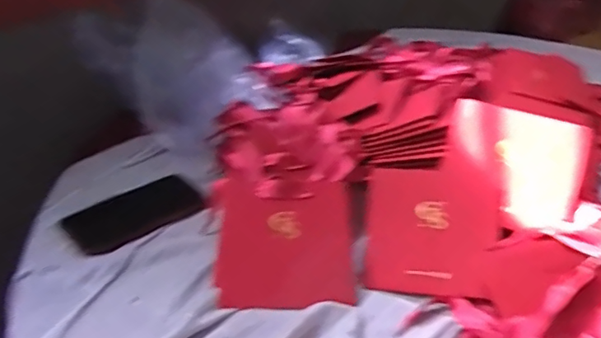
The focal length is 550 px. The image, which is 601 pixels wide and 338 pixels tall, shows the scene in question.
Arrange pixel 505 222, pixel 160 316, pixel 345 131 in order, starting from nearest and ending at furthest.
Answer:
1. pixel 160 316
2. pixel 505 222
3. pixel 345 131

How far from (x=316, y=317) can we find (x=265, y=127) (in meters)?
0.270

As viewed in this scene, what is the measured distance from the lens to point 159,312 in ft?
1.752

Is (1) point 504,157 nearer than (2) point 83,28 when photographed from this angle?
Yes

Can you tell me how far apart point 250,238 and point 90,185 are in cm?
24.8

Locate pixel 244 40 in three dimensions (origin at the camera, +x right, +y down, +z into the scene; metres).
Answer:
(-0.140, -0.317, 1.353)

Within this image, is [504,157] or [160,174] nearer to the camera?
[504,157]

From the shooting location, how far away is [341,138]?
685 millimetres

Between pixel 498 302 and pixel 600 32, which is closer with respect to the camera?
pixel 498 302

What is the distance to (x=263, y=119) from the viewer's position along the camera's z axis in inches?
28.48

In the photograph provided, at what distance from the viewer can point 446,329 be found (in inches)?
21.31

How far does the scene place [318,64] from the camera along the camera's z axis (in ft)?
3.141

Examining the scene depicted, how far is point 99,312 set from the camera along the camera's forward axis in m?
0.532

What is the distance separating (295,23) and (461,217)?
0.928m

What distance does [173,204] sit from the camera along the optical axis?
2.210 ft

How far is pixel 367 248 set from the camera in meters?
0.606

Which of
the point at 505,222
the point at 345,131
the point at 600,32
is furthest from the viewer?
the point at 600,32

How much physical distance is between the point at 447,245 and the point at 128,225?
360 mm

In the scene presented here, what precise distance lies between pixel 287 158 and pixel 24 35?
43.0cm

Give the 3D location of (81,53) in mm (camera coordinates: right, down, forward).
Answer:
(-330, -173, 823)

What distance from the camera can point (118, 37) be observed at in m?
0.807

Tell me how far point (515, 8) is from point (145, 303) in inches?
83.50

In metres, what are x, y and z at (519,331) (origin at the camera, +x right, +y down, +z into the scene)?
(0.189, 0.140, 0.469)
